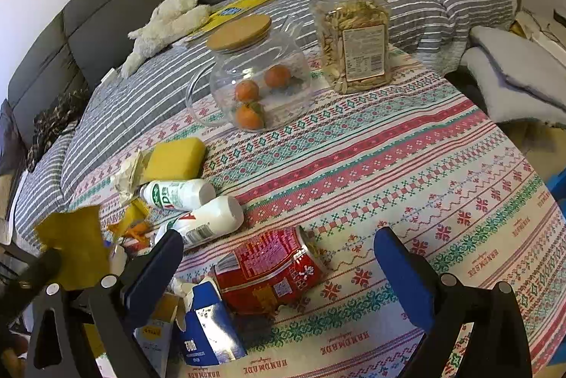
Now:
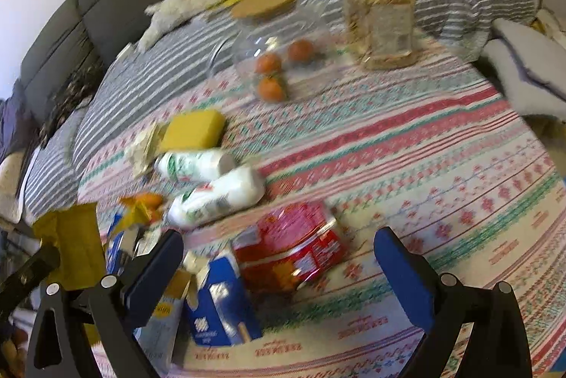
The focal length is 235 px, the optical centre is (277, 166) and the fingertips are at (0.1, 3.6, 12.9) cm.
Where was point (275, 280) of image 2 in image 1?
[256, 303]
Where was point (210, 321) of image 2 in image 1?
[198, 343]
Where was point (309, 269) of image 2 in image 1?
[287, 292]
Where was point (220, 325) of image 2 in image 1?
[207, 346]
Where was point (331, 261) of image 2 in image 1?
[307, 284]
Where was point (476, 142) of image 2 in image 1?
[452, 157]
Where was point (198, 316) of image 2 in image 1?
[186, 339]
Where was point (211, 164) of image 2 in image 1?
[192, 194]
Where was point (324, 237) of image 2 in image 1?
[300, 261]
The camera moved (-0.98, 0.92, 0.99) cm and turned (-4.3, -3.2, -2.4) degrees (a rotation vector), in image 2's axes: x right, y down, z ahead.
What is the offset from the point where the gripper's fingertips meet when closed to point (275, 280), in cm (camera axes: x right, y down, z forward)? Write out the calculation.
Same point in image 1: (256, 303)
Lens distortion: too large to triangulate
Estimated depth ~ 15.7 cm
Right of the camera ~ -0.2 cm
Down from the camera ~ 8.3 cm
From the fingertips = (right, down, depth) - fingertips = (-0.2, 8.3, 15.7) - (0.1, 3.6, 12.9) = (-0.3, 4.7, 2.8) cm
Would closing now pinch that exact spot? no
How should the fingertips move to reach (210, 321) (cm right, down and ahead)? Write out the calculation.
Same point in image 1: (198, 343)
Lens distortion: too large to triangulate
Estimated depth ~ 14.6 cm
Right of the camera ~ -5.1 cm
Down from the camera ~ 11.8 cm
From the fingertips = (right, down, depth) - fingertips = (-5.1, 11.8, 14.6) - (0.1, 3.6, 12.9) = (-5.2, 8.2, 1.7) cm
Would closing now pinch that exact spot? no
